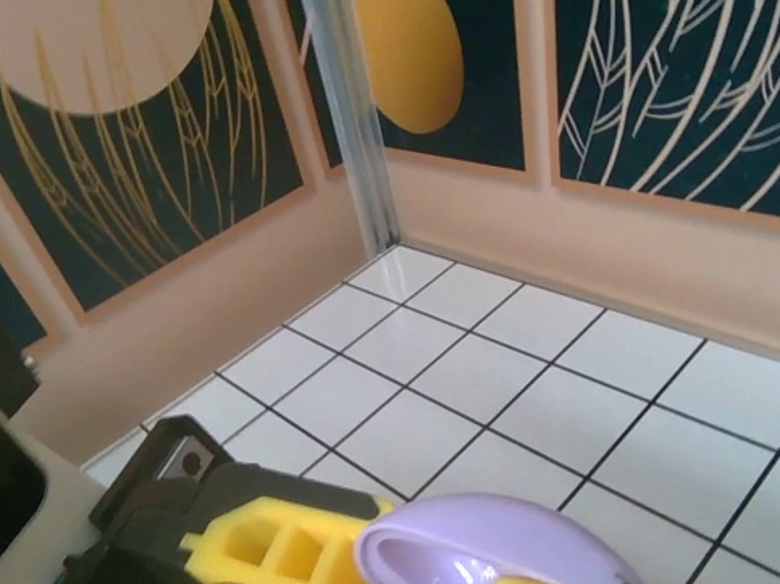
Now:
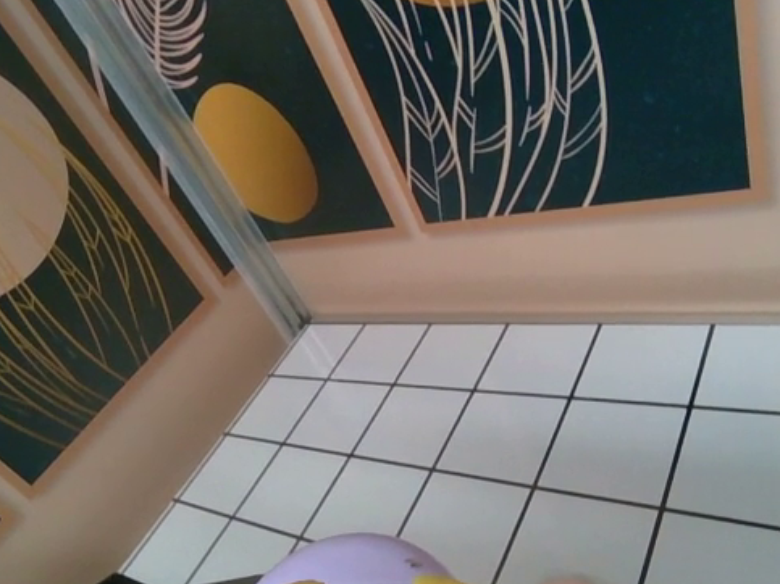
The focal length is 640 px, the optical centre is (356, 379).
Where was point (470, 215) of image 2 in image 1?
[612, 182]
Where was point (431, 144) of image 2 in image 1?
[602, 92]
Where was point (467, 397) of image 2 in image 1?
[542, 368]
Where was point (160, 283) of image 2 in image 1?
[267, 153]
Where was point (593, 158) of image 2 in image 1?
[776, 160]
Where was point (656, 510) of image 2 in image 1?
[710, 543]
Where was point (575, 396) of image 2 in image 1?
[657, 402]
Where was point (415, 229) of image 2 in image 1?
[546, 180]
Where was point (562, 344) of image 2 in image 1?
[659, 347]
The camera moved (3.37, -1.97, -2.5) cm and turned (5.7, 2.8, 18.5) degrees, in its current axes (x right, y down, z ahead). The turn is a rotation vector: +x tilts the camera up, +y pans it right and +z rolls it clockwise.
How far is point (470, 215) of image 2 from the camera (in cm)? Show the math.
Match in image 1: (612, 182)
Lens distortion: small
Without the rotation = (612, 182) rotated by (-5.7, -2.8, -18.5) degrees = (508, 189)
Parallax in x = 508 - 470 = 38 px
Pixels from centre = 508 - 356 = 152 px
Depth = (focal length · move right - pixels from centre · move ahead) / parallax = (640 · 3.37 - 152 · (-2.5)) / 38 = (2156.8 - (-380)) / 38 = 2536.8 / 38 = 66.8 cm
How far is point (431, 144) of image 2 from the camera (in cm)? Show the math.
Match in image 1: (602, 92)
Lens distortion: small
Without the rotation = (602, 92) rotated by (-5.7, -2.8, -18.5) degrees = (470, 114)
Parallax in x = 470 - 431 = 39 px
Pixels from centre = 470 - 356 = 114 px
Depth = (focal length · move right - pixels from centre · move ahead) / parallax = (640 · 3.37 - 114 · (-2.5)) / 39 = (2156.8 - (-285)) / 39 = 2441.8 / 39 = 62.6 cm
